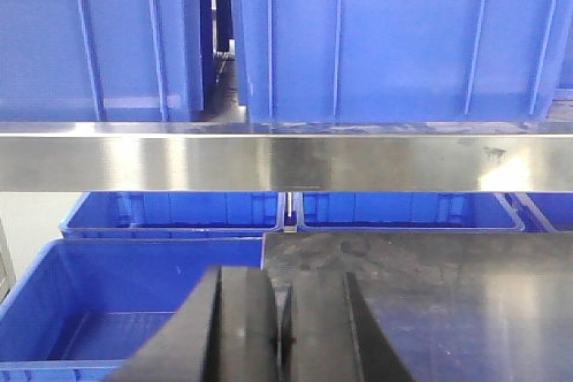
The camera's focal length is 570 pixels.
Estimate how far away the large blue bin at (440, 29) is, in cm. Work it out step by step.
Physical size ~ 32.7 cm
Endpoints: (235, 29), (567, 29)
Size in the image = 567 - 235 = 332 px
Distance from the camera = focal length * physical size / size in the image = 570 * 32.7 / 332 = 56.1 cm
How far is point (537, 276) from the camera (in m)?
0.504
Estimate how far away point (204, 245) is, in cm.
109.1
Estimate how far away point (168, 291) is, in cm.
113.6
